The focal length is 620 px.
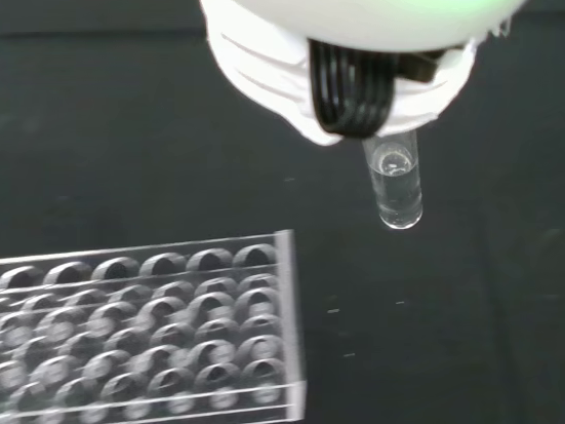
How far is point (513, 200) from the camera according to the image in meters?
0.424

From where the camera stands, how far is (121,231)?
1.352ft

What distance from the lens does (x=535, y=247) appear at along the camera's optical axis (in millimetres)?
405

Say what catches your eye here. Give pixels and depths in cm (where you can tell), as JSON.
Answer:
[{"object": "rack", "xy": [124, 336], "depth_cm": 37.3}, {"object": "test tube", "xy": [396, 183]}]

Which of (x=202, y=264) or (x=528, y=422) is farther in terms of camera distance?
(x=202, y=264)

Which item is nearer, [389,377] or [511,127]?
[389,377]

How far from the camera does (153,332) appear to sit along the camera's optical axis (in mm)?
374

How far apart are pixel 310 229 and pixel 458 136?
13.2cm

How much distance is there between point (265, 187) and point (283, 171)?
0.059ft

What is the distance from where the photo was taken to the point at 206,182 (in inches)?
16.99

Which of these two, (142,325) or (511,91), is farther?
(511,91)

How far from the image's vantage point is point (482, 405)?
355 mm

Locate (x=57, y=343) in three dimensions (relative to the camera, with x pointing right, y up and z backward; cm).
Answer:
(-13.3, -7.8, -37.1)

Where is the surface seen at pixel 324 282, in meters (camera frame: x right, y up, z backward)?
(0.026, -0.045, -0.393)

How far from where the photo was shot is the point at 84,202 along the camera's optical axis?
0.424 metres

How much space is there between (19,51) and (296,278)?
0.954 feet

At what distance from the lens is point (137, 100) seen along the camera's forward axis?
0.470 meters

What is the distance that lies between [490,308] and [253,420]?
0.157 m
